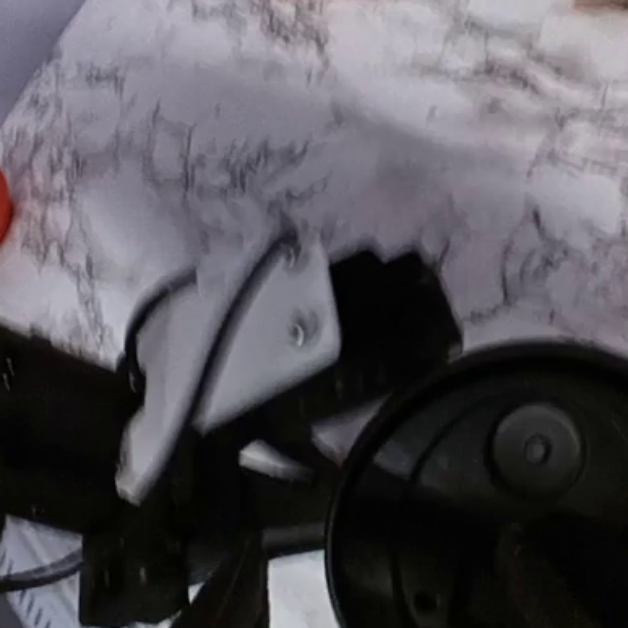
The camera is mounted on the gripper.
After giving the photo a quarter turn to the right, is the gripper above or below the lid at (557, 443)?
Above
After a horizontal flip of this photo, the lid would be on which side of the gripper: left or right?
Left
